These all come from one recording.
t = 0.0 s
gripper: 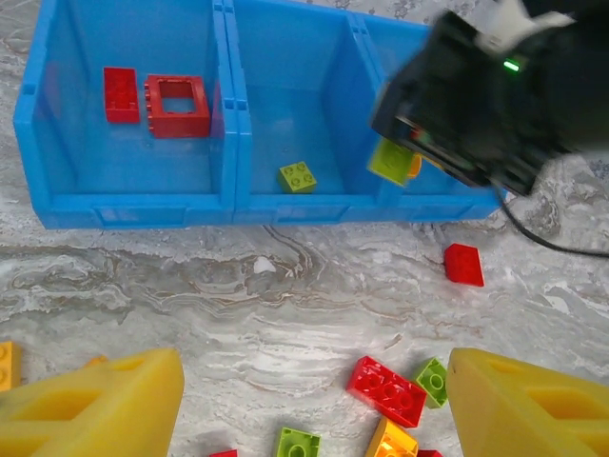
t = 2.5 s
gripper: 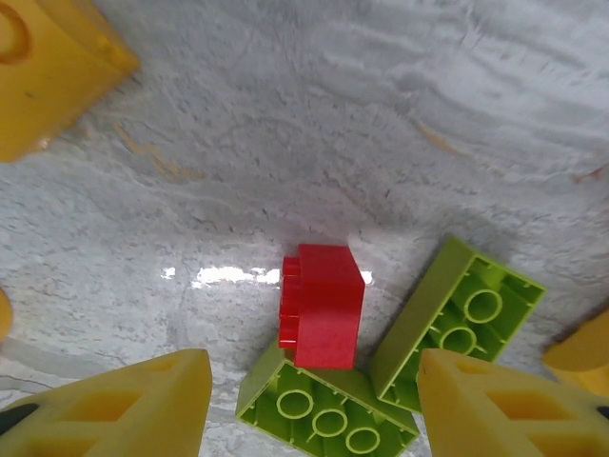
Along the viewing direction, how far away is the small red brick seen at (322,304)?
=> 11.1 centimetres
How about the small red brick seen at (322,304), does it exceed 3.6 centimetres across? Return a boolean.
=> false
